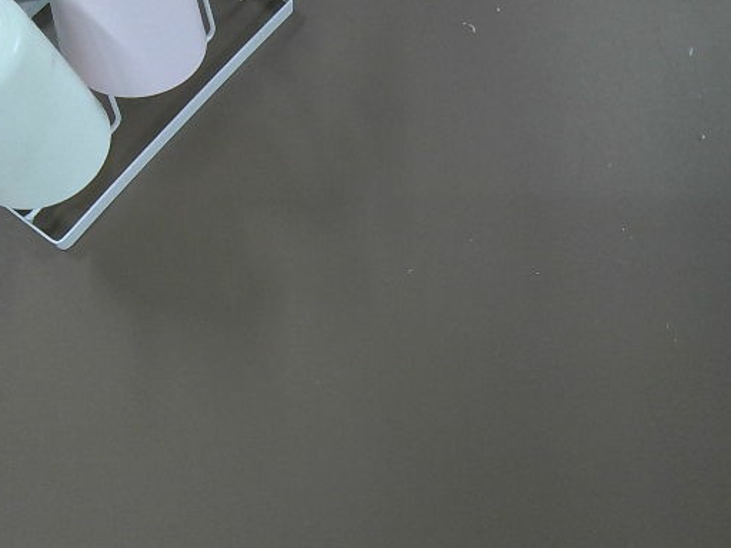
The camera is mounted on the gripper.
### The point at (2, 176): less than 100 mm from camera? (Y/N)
N

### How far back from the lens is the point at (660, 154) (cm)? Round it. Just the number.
46

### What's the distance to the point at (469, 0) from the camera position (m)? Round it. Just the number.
0.47

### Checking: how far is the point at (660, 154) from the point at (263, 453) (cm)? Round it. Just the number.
33

